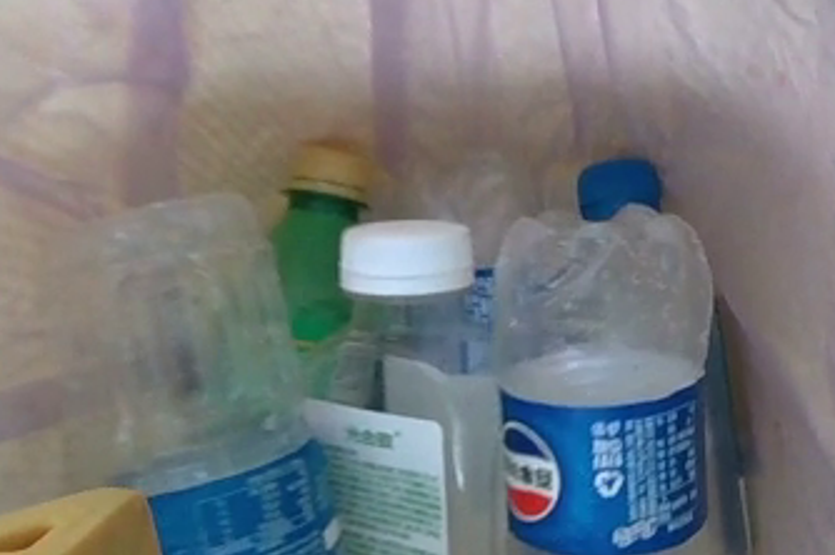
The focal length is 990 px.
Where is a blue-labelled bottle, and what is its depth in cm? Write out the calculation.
Position in the image: (603, 303)
Opposite edges: (508, 490), (706, 490)
Span in the image = 706 - 508 = 198 px
Physical span ≈ 5.3 cm
Distance from the camera = focal length × physical span / span in the image = 990 × 5.3 / 198 = 26.5 cm
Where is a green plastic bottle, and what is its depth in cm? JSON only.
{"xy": [331, 181], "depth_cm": 36.9}
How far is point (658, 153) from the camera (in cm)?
37.4
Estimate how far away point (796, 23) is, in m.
0.230
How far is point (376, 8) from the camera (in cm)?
29.4
